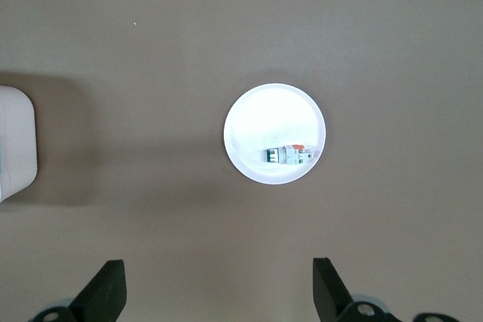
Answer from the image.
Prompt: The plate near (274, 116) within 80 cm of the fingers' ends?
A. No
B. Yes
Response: B. Yes

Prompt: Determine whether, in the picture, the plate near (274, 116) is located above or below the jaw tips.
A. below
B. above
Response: B. above

